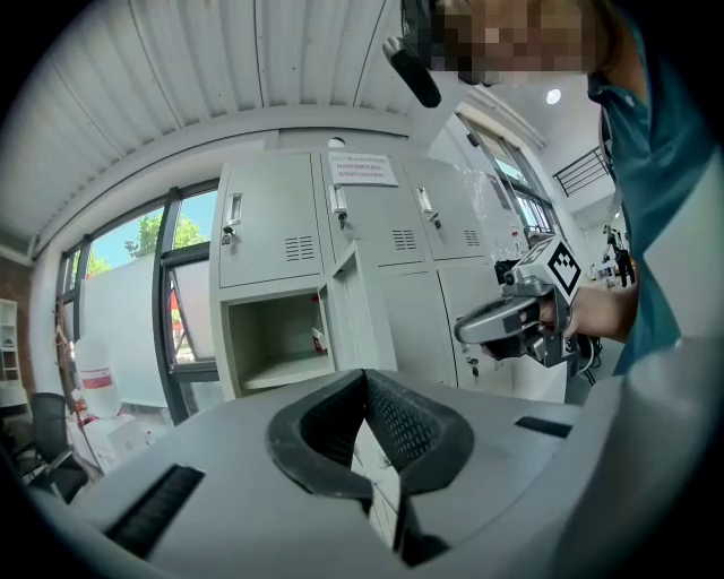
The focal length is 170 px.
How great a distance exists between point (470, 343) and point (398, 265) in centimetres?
31.4

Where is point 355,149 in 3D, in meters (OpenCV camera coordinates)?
(-0.025, -0.502, 0.527)

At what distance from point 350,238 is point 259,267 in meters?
0.247

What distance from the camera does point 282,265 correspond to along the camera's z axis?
15.80 inches

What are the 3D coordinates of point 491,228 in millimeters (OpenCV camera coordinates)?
(649, -293, 719)

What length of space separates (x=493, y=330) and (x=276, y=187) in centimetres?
59.8

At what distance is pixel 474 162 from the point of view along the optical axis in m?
1.490

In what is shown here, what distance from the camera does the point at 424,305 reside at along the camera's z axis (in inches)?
18.33

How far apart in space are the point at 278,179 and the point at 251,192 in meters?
0.091

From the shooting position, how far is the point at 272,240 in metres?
0.406

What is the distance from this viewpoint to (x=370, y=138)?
1.187 m

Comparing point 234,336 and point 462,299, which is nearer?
point 234,336

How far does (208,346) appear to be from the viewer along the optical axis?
3.421ft

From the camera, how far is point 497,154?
235.5 centimetres

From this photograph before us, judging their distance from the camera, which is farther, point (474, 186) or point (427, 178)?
point (474, 186)

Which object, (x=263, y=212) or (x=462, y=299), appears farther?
(x=462, y=299)

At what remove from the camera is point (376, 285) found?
0.586 ft

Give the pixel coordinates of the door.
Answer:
(348, 297)
